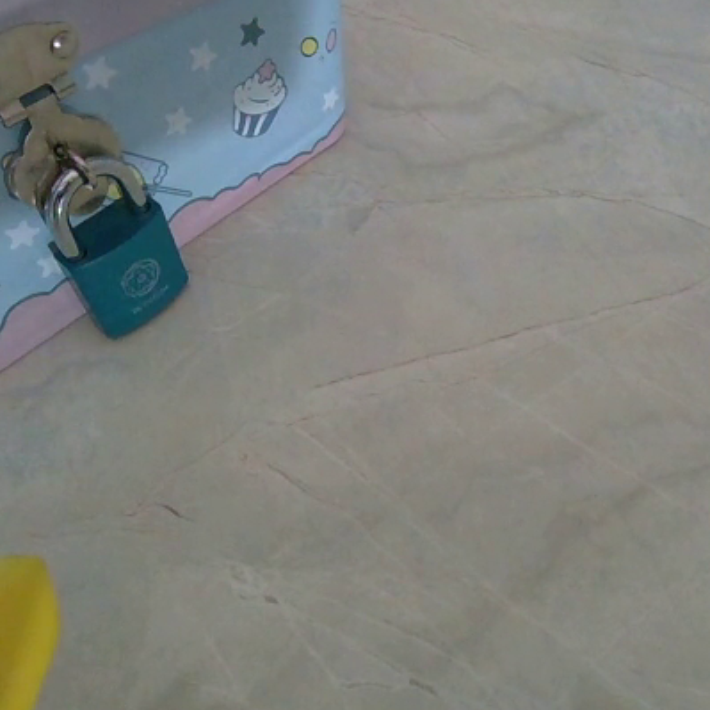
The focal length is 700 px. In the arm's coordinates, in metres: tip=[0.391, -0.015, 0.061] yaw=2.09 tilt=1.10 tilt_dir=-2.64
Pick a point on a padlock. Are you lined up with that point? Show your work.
Padlock: at (121, 264)
Spot straight below the gripper: (392, 664)
Error right in the image: about -0.061 m
Error up in the image: about 0.075 m
Image right, in the arm's axes = (cos(yaw), sin(yaw)) = (cos(2.09), sin(2.09)) = (-0.496, 0.868)
Image up, in the arm's axes = (-sin(yaw), cos(yaw)) = (-0.868, -0.496)
Move = error right * image right + error up * image up = -0.061 * (-0.496, 0.868) + 0.075 * (-0.868, -0.496) = (-0.035, -0.090) m
Target = tip + move = (0.391, -0.015) + (-0.035, -0.090) = (0.356, -0.105) m
Length of the move = sqrt((-0.035)^2 + (-0.090)^2) = 0.097 m
Lined up (within 0.02 m)? 0.097 >= 0.02, so no
